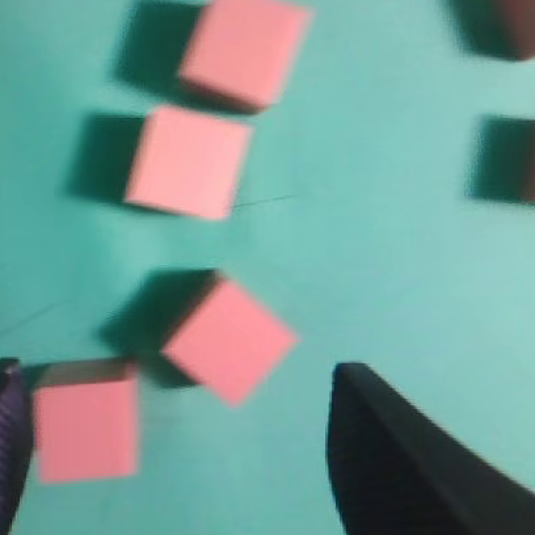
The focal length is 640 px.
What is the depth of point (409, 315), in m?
0.229
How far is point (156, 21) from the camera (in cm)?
21.8
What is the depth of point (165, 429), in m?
0.229
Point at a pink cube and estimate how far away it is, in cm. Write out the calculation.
Position in the image: (248, 34)
Edges: (194, 29), (290, 66)
Span in the image = √((290 - 194)² + (66 - 29)²) = 103 px
Real span ≈ 3.0 cm
Depth = focal length · real span / span in the image = 640 · 3.0 / 103 = 18.6 cm
